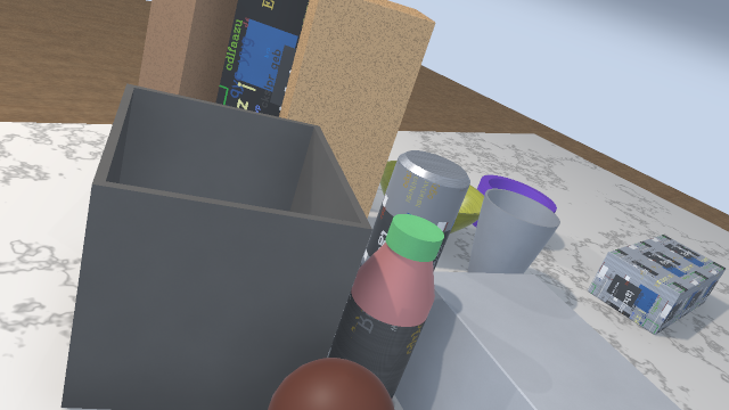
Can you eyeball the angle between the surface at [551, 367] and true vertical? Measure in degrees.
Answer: 90
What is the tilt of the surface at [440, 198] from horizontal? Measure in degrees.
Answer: 90
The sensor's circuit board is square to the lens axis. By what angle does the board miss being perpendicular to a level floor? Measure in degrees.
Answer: 23
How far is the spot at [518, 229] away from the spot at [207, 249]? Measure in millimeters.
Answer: 318
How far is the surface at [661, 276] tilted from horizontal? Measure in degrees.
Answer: 2
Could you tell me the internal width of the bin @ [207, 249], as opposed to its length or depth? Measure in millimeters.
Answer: 120
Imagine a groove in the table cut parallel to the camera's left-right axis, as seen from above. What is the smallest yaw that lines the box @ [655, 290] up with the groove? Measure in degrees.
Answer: 43
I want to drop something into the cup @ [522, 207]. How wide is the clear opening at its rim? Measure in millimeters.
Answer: 69
